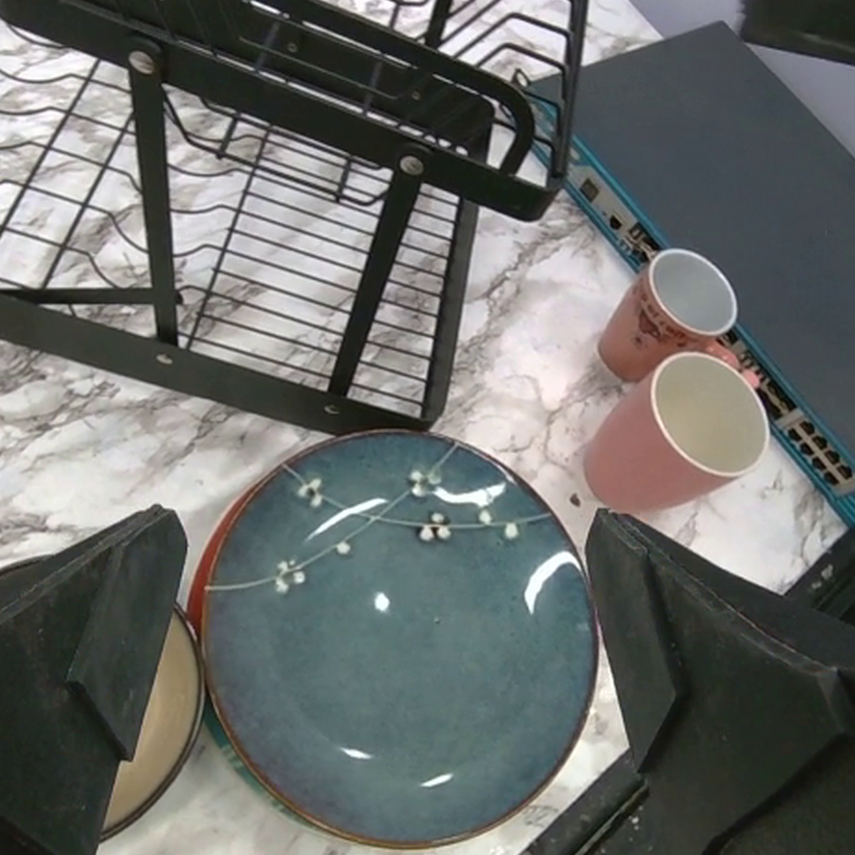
The mug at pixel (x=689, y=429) should sit in the middle of the final image. Trimming is not allowed, only adding canvas: which side, left or right?
right

Say the mug is blown leftward. Does it drift toward the edge or the middle of the image?
the middle

